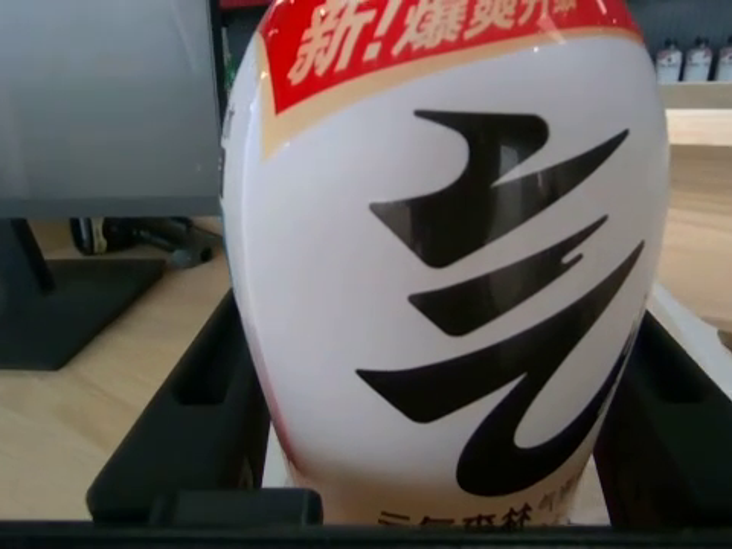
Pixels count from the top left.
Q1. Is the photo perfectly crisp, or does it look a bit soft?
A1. It looks a bit soft, without much fine detail.

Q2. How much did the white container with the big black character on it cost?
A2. I can't tell its cost from the photo.

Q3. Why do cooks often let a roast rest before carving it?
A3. Resting helps the meat keep more of its juices when it is cut.

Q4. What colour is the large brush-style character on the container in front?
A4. Black.

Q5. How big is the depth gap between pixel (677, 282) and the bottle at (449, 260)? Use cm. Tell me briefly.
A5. About 33.1 centimeters further away.

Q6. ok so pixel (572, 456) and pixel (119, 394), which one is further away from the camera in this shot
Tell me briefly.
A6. Pixel (119, 394), by depth.

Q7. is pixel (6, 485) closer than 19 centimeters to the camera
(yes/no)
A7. no

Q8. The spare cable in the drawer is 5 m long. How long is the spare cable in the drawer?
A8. The spare cable is 5 m long.

